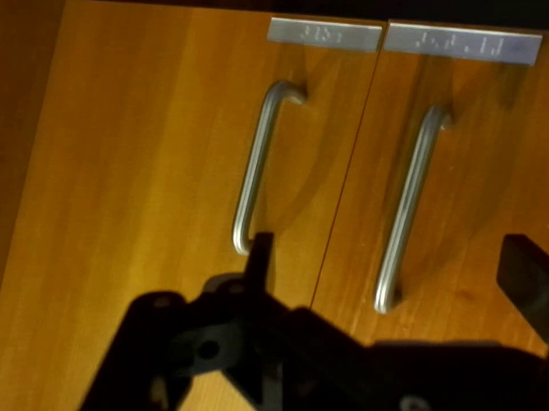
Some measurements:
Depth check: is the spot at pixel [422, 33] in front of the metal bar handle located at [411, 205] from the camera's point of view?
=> no
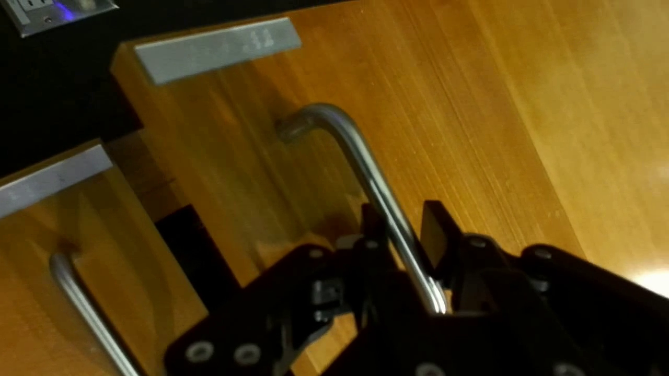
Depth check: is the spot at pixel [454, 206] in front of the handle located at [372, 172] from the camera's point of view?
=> no
